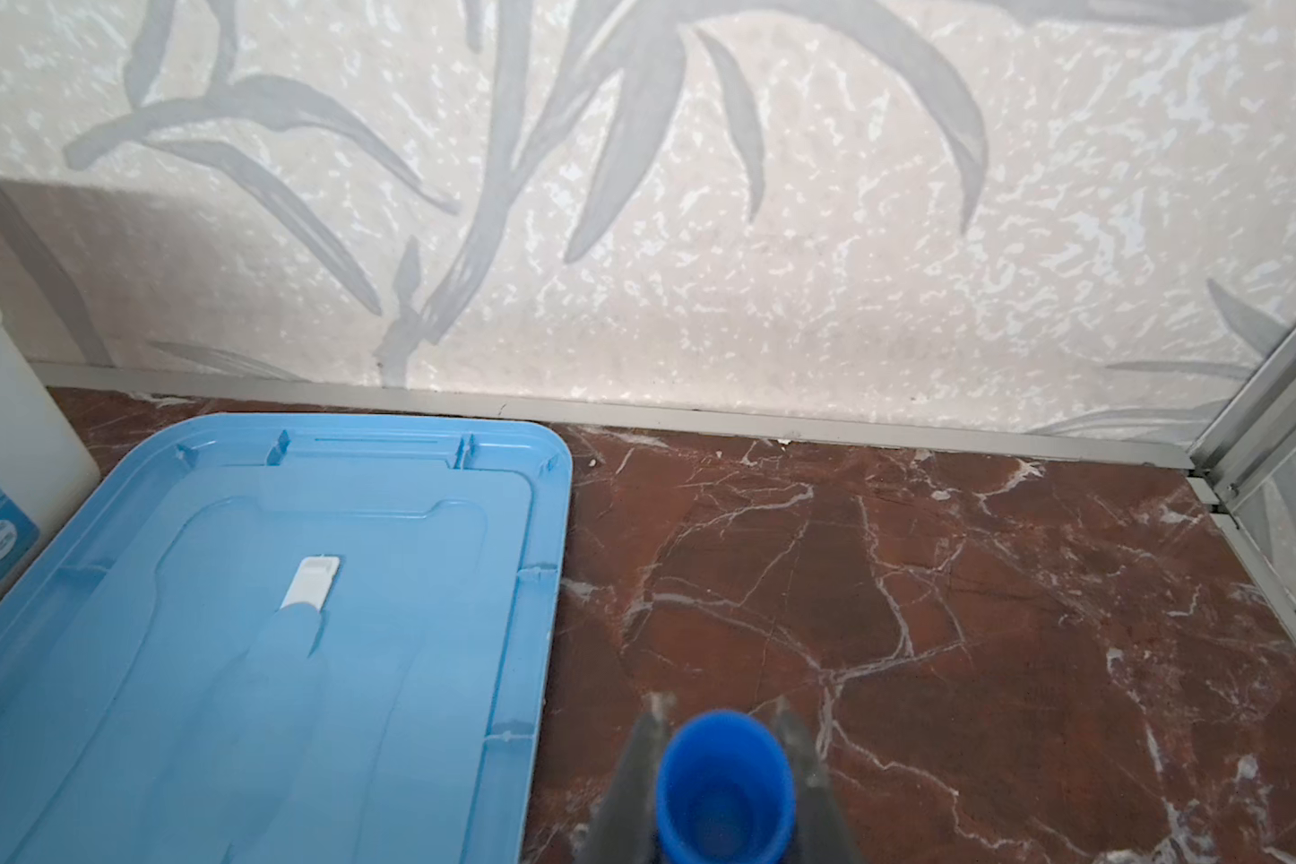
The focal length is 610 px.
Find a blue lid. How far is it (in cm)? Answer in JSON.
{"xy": [724, 782], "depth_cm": 7.5}
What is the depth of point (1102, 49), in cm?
29.9
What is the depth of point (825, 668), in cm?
30.2
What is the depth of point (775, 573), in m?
0.336
